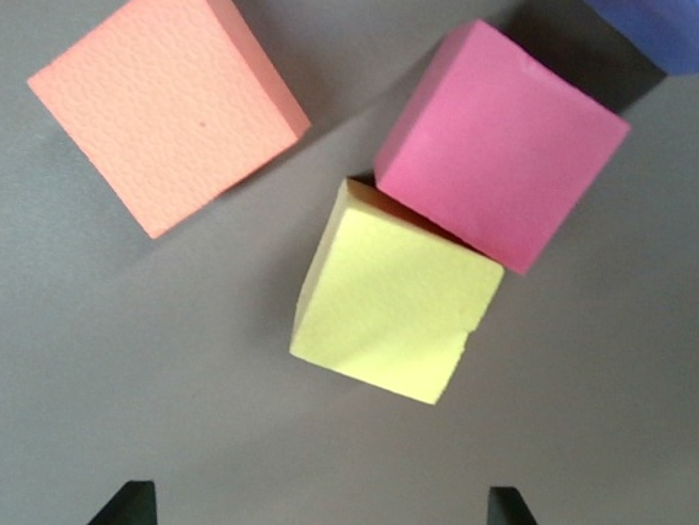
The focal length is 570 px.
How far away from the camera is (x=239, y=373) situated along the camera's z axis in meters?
0.27

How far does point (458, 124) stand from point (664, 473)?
236 millimetres

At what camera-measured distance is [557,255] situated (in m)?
0.26

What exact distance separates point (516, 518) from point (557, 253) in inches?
6.07

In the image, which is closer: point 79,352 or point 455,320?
point 455,320

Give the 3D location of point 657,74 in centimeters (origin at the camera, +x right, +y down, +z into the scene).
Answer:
(12.6, -7.6, 23.3)

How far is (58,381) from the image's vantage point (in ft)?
0.90

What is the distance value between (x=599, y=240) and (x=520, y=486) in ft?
0.45

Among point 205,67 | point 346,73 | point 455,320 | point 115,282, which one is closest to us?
point 205,67

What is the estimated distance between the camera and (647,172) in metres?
0.24

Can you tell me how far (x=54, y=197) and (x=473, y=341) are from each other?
0.654 ft

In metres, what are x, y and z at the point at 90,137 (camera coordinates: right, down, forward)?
(-0.081, -0.039, 0.180)

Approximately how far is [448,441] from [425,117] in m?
0.17

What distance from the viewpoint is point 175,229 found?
25.1cm

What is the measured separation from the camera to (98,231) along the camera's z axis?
0.824 feet

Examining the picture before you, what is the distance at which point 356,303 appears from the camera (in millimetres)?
195

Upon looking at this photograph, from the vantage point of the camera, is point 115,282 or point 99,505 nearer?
point 115,282

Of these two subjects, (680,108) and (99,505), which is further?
(99,505)

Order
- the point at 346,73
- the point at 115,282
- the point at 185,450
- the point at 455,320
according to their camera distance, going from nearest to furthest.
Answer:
the point at 455,320
the point at 346,73
the point at 115,282
the point at 185,450

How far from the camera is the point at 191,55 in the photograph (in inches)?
6.80

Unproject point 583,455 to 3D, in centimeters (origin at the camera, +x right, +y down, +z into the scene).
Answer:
(12.4, 10.2, 28.8)

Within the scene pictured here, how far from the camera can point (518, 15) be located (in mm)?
226

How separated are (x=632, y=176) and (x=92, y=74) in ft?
0.70
